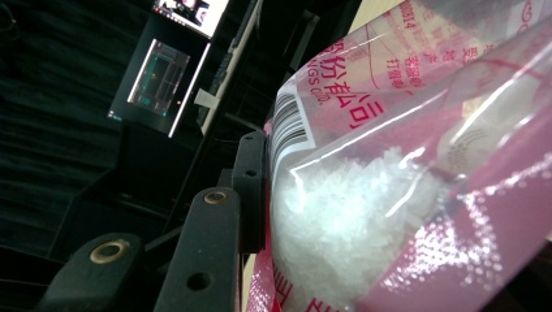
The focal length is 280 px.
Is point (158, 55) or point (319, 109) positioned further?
point (158, 55)

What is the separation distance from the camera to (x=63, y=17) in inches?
73.46

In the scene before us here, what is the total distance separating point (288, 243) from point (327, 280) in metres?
0.01

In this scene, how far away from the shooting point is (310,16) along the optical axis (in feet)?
5.77

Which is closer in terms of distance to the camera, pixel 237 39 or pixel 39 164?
pixel 237 39

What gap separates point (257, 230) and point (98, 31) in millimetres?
2351

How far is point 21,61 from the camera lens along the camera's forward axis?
73.25 inches

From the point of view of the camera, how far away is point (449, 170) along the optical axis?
2.14 inches

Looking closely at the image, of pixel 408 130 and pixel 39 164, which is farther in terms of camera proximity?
pixel 39 164

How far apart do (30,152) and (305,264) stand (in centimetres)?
252.9

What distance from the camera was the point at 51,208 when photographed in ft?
6.57

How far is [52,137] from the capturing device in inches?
76.75

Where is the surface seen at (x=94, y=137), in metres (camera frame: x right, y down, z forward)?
(-1.293, -0.137, 1.999)

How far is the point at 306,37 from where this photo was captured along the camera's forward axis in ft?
5.71

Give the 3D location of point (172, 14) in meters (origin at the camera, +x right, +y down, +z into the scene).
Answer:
(-0.644, -0.882, 1.750)

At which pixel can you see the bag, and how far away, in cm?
[391, 181], 6.0 cm

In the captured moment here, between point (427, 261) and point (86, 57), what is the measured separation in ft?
7.83

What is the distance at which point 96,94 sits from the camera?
6.423ft
